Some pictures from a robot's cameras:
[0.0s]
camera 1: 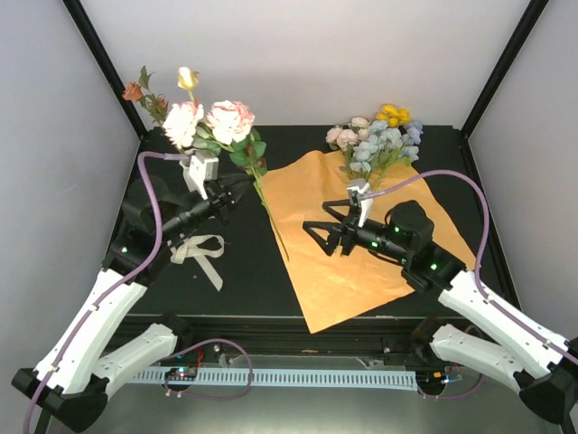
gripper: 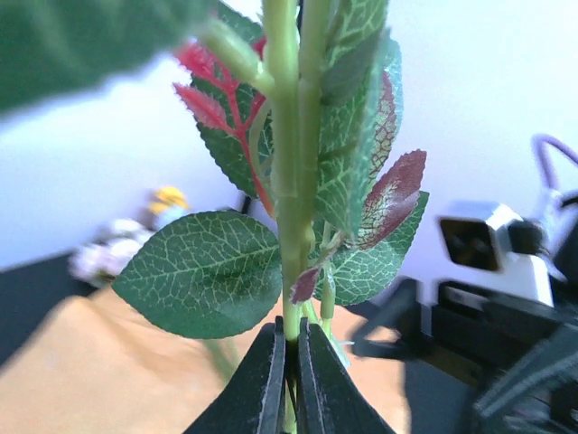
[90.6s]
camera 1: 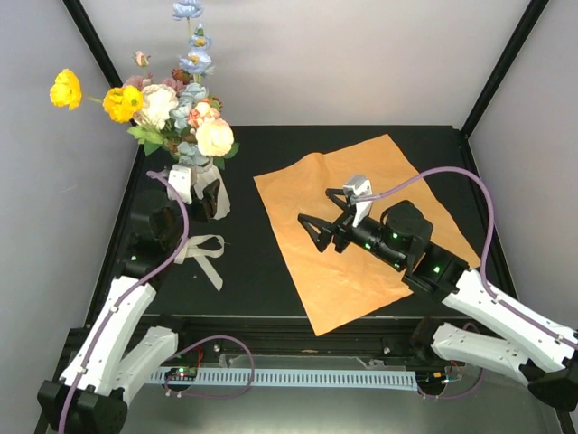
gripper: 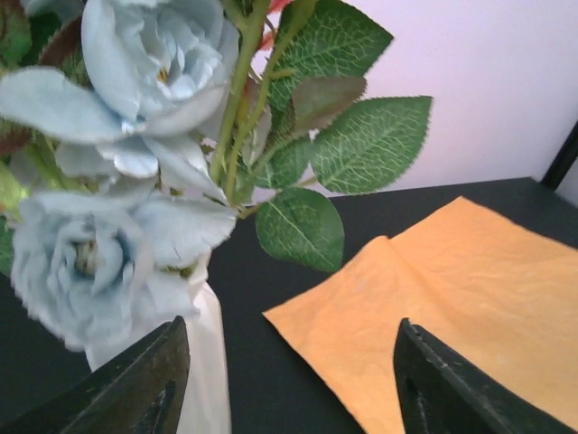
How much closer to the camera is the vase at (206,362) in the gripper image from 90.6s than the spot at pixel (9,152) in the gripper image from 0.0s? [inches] 10.9 in.
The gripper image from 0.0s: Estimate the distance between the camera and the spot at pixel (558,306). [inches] 9.1 in.
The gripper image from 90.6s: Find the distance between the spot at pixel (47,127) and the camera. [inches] 3.2 in.
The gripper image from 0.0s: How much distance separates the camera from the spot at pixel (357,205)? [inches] 3.1 in.
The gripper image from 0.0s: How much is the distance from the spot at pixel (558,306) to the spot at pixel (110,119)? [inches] 25.4 in.
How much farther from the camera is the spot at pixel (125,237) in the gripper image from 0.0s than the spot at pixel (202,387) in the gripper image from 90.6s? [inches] 16.5 in.
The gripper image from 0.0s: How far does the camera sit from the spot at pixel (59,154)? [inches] 22.0 in.
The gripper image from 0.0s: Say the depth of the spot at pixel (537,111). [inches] 23.5 in.
